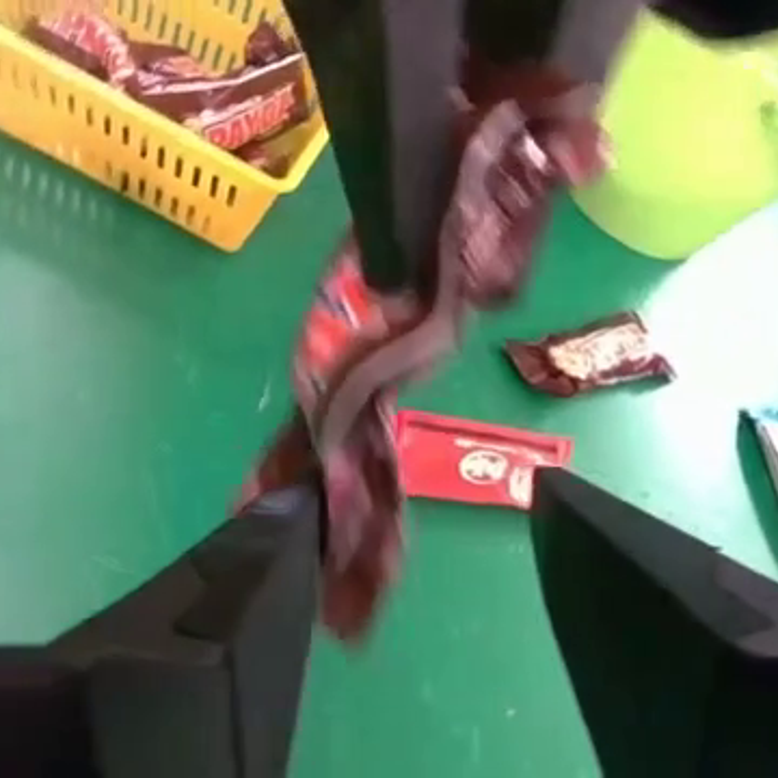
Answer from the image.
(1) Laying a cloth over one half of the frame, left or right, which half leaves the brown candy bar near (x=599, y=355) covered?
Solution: right
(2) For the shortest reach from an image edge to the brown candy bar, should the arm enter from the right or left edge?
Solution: right
